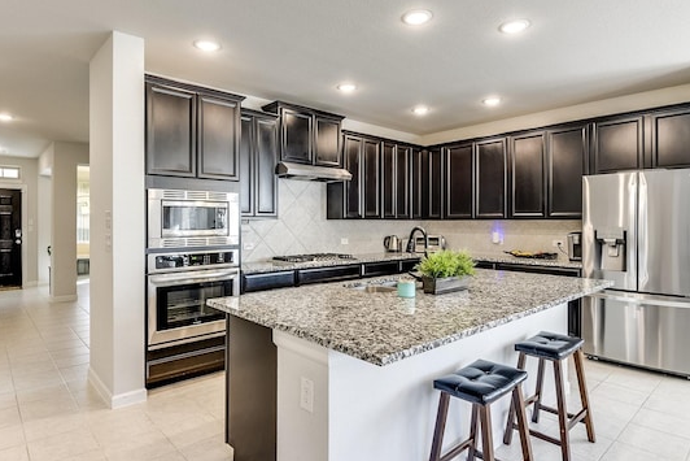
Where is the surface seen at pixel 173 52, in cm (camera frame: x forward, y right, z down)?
(331, -136, -140)

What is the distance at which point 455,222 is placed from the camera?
6.06 meters

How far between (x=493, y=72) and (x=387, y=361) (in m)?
3.22

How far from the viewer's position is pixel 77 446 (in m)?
2.53

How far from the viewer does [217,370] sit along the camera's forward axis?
3.77 metres

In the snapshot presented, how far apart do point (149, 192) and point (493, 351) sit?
2646 millimetres

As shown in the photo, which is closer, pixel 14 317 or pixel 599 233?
pixel 599 233

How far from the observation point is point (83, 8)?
259 cm

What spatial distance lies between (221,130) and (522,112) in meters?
3.57

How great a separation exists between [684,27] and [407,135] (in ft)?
12.1

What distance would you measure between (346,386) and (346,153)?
371 centimetres

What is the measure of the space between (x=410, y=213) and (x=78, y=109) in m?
4.33

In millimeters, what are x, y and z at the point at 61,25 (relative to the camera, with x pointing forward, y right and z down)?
(2807, -1910, -1381)

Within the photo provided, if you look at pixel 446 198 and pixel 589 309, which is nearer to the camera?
pixel 589 309

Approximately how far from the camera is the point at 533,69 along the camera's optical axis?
145 inches

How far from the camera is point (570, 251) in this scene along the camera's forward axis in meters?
4.53

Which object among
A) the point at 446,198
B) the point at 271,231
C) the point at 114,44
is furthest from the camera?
the point at 446,198

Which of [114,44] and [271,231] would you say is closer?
[114,44]

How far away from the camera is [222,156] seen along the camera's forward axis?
3683 millimetres

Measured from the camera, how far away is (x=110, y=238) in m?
3.05

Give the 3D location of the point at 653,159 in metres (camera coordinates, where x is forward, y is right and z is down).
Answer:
(4.05, 2.90, -0.68)

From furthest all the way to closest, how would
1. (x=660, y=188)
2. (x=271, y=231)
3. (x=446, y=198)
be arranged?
(x=446, y=198), (x=271, y=231), (x=660, y=188)

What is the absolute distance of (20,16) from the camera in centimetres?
268
